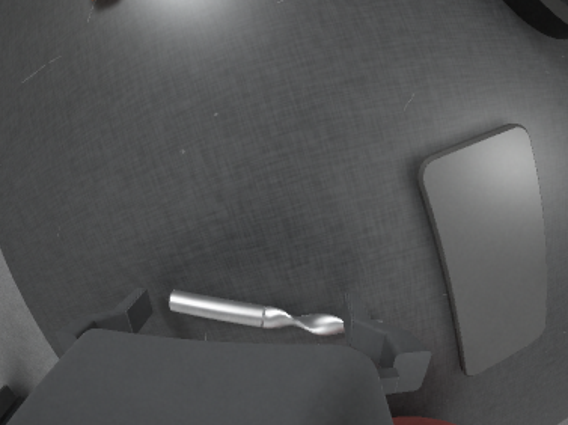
the phone side relative to gripper (left/right) ... Right
planar gripper move to the drill bit ... Right: 0.6 cm and down: 0.5 cm
forward distance from the jaw tips along the tool axis to point <525, 21> ... 1.1 cm
axial distance tip to point <195, 98> ... 1.2 cm
